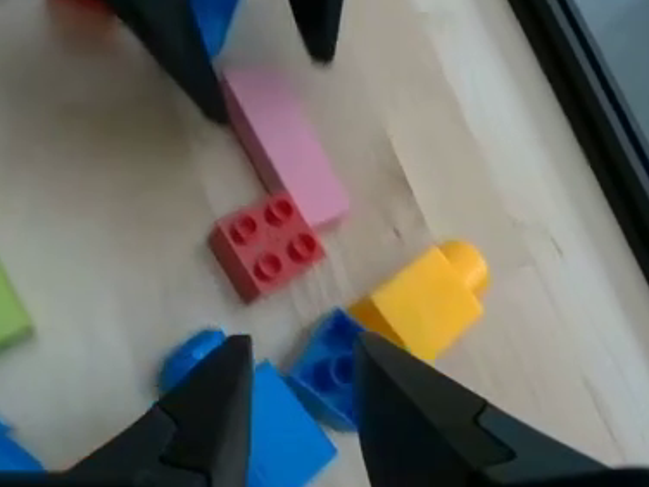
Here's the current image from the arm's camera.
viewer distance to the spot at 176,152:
9 in
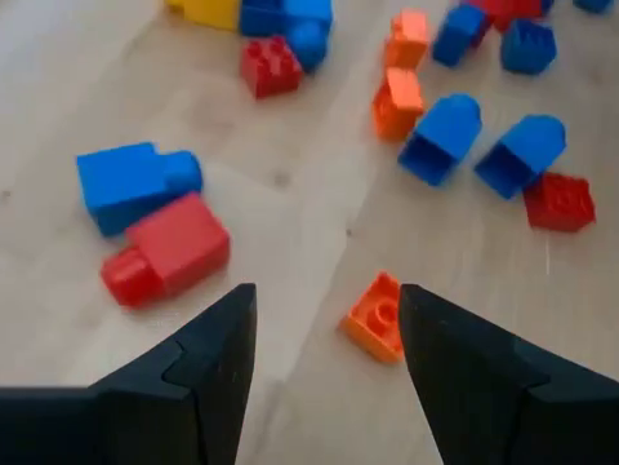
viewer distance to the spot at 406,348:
4 in
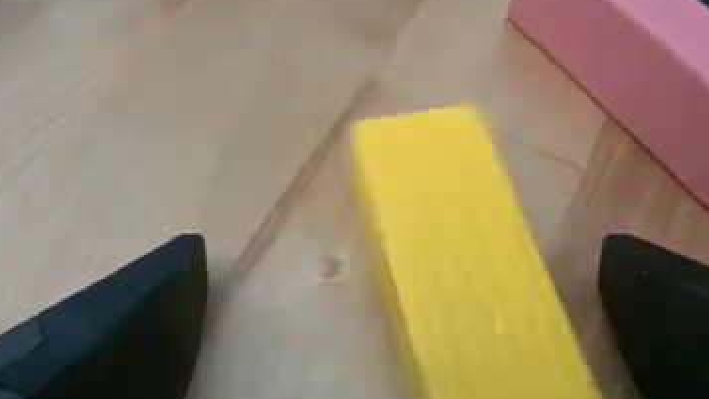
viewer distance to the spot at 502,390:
4 in
